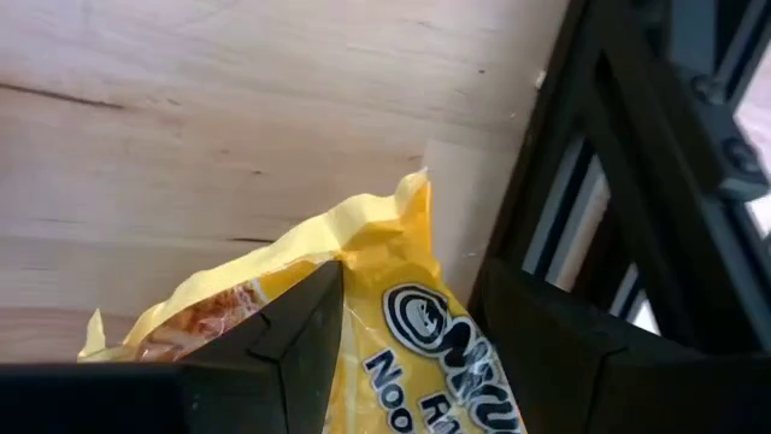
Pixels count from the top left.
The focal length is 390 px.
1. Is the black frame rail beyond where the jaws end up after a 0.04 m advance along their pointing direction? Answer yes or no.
no
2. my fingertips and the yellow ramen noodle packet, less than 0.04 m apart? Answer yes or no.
yes
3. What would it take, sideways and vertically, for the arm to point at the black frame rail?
Shift 0.064 m to the right and 0.059 m up.
